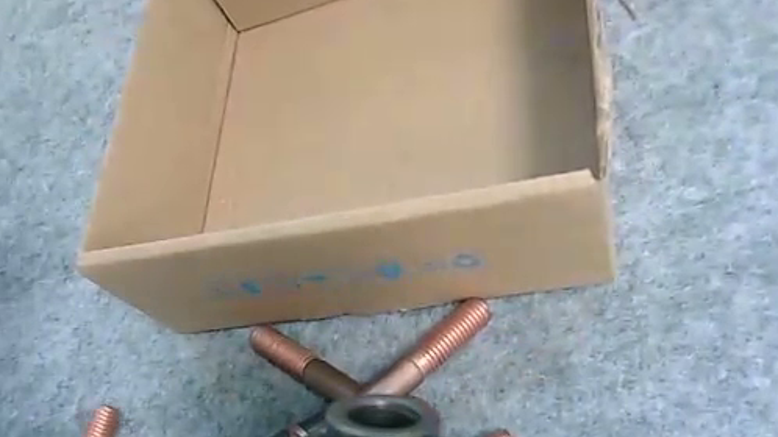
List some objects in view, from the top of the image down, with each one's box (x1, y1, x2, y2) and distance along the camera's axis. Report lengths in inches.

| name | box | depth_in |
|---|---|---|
| copper bolt | [364, 298, 492, 395] | 8.2 |
| copper bolt | [250, 326, 359, 400] | 8.8 |

